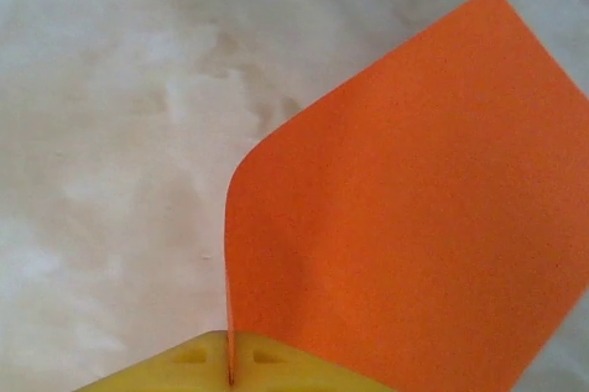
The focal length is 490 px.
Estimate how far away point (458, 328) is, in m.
0.14
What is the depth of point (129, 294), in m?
0.14
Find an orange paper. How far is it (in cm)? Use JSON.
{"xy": [418, 228], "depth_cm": 15.5}
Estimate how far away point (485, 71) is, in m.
0.19
